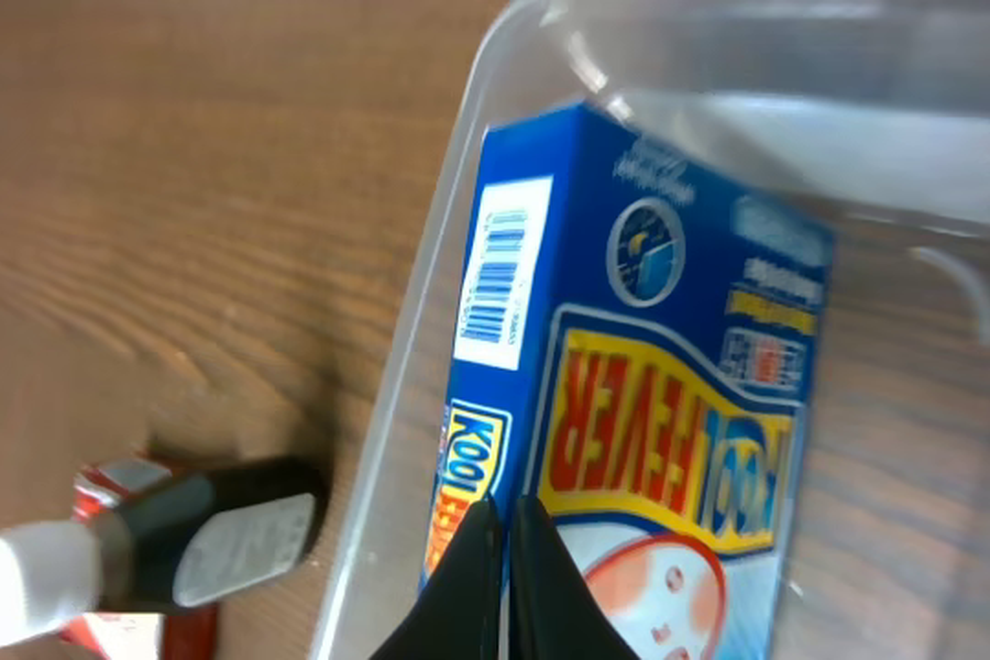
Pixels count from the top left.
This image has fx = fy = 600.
Operator: So in this frame, is the gripper off to the left or the right of the blue carton seen at (646, 281)?
[A] left
[B] right
Robot: A
Operator: To avoid the white cap seen at (30, 567), does the gripper need to move down or up in the image?
[A] up
[B] down
Robot: A
Operator: The gripper stays where it is. In which sideways direction in the picture should the white cap seen at (30, 567) be moved to line up with it?
[A] right
[B] left
Robot: A
Operator: For the container seen at (943, 402) to reach the white cap seen at (30, 567), which vertical direction in the image does it need to move?
[A] up
[B] down
Robot: B
Operator: To place the blue carton seen at (646, 281) at the container seen at (943, 402), would a person move it down or up in the picture?
[A] down
[B] up
Robot: A
